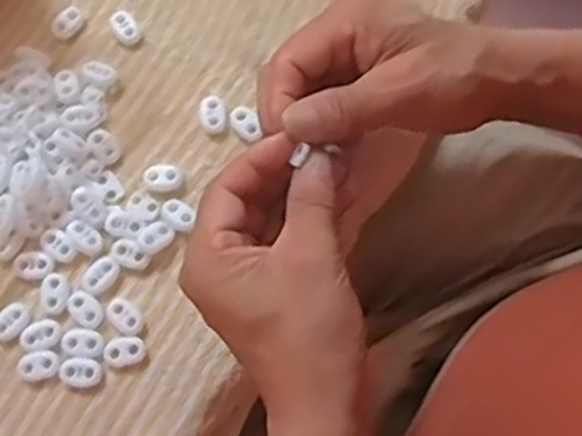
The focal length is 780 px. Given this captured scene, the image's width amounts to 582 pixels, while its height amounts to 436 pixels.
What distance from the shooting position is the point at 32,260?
0.42 metres

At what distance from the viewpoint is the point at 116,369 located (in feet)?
1.36

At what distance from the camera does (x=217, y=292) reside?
1.107 ft

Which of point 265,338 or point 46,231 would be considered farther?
point 46,231

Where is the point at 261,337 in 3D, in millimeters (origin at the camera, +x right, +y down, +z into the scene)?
(-12, 51, 330)

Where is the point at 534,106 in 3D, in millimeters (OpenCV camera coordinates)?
(124, -57, 397)

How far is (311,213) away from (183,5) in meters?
0.20

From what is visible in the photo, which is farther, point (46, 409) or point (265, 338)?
point (46, 409)

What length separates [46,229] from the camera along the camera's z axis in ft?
1.41

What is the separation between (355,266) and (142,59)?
0.19 meters

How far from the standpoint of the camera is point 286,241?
1.124 ft

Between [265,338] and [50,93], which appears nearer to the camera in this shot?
[265,338]

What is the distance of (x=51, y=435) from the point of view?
0.41 meters

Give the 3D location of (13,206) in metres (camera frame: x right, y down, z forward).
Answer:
(-0.153, -0.006, 0.426)

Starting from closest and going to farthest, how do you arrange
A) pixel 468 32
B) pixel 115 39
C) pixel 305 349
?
pixel 305 349 < pixel 468 32 < pixel 115 39

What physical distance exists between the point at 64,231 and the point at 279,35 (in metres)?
0.17

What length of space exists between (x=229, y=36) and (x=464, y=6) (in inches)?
5.75

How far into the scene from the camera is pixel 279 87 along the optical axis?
0.37 m

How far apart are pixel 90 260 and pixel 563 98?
266 mm

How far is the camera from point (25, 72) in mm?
451

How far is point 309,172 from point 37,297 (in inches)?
6.79

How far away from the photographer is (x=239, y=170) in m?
0.36

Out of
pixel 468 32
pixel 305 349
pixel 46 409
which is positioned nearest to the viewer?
pixel 305 349
